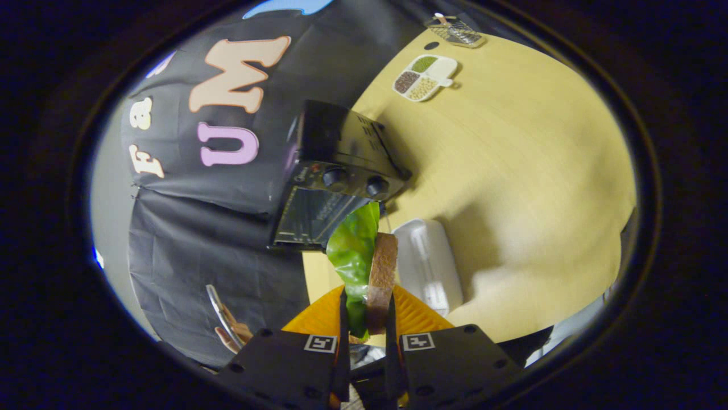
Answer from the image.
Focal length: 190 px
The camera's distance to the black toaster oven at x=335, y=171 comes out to 0.232 m.
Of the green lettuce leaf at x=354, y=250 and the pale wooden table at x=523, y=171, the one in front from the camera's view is the green lettuce leaf.
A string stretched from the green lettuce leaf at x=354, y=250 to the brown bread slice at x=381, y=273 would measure 0.024 m.
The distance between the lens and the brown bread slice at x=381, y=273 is 0.108 m.
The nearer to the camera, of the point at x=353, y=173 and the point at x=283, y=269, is the point at x=353, y=173.
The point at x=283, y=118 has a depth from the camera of 0.569 m.
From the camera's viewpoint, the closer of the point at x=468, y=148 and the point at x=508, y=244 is the point at x=508, y=244.
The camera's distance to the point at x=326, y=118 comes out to 0.278 m.
